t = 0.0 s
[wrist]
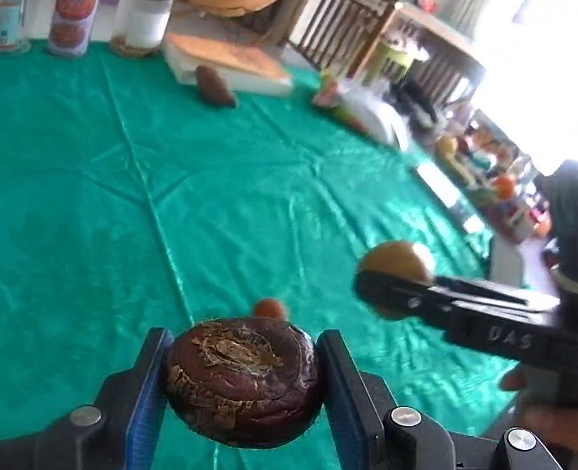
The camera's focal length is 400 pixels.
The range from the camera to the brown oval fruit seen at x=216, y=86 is 531 mm.
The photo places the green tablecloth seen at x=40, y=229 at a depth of 285 mm.
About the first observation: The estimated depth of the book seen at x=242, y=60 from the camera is 632 mm.
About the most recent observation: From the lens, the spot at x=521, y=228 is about 967 mm away.
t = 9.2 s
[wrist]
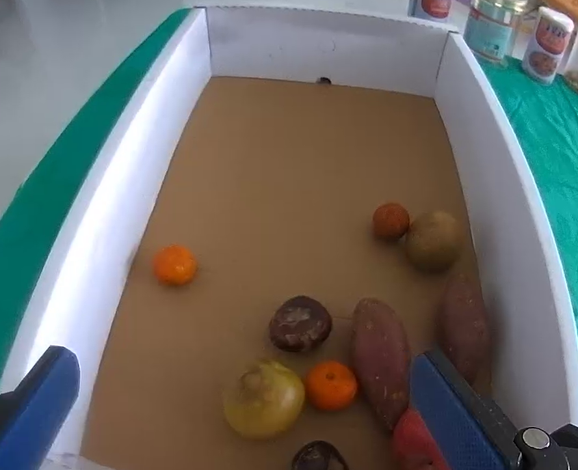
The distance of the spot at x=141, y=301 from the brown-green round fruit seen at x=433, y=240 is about 230 mm.
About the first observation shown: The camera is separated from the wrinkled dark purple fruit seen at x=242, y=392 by 92 mm.
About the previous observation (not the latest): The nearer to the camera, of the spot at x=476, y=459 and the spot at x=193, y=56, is the spot at x=476, y=459.
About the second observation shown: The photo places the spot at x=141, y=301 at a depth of 289 mm.
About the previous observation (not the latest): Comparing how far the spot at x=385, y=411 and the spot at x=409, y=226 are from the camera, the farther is the spot at x=409, y=226.
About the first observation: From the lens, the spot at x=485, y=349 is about 167 mm away.
